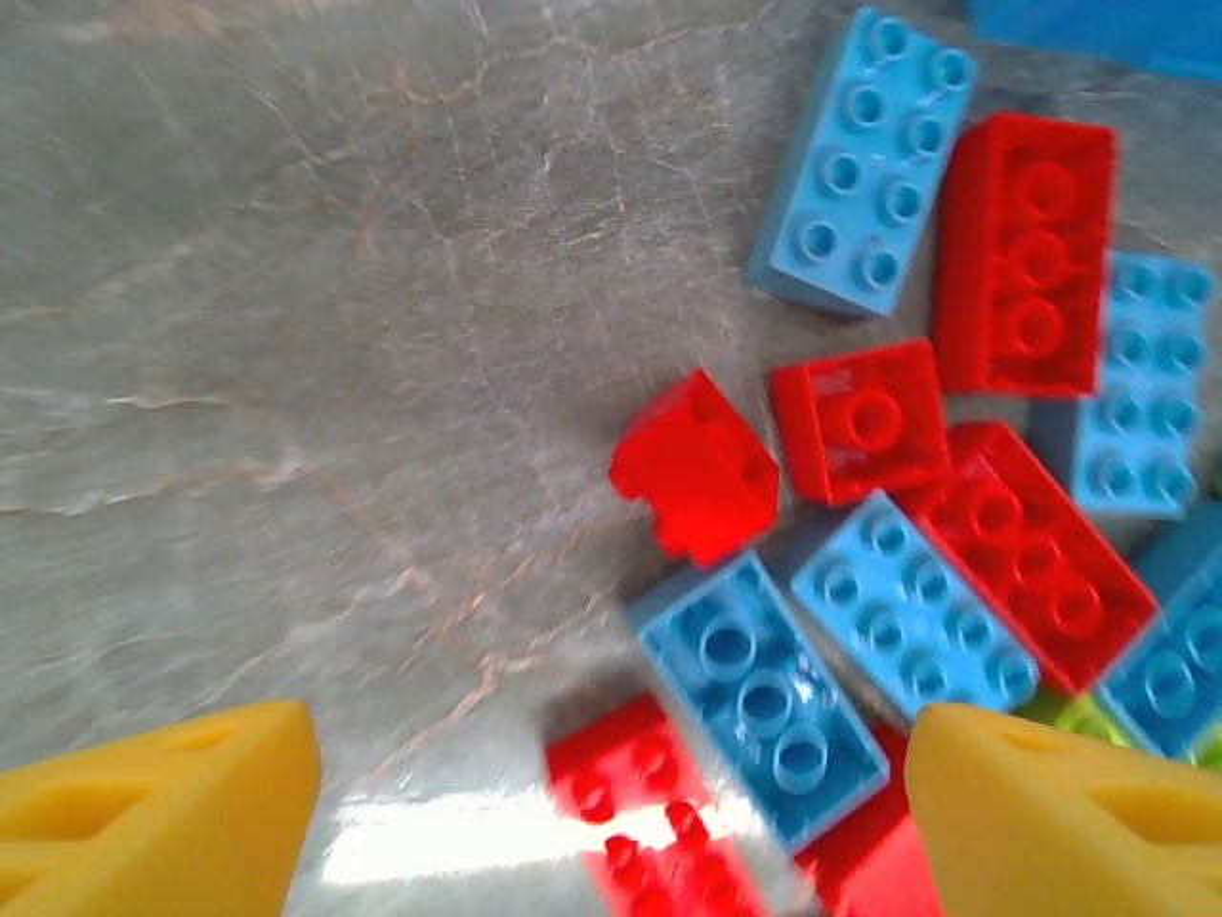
To pick up the small red studded plastic brick @ (860, 415), how wide is it across? (in cm) Tell me briefly.
Close to 3.7 centimeters.
camera to the small red studded plastic brick @ (860, 415) distance pls
(in cm) Tell me briefly.
Estimated at 17.5 centimeters.
Kindly provide the distance between the light blue brick @ (863, 167) and the small red studded plastic brick @ (860, 415). (in cm) Answer in a sentence.
The distance is about 5.6 centimeters.
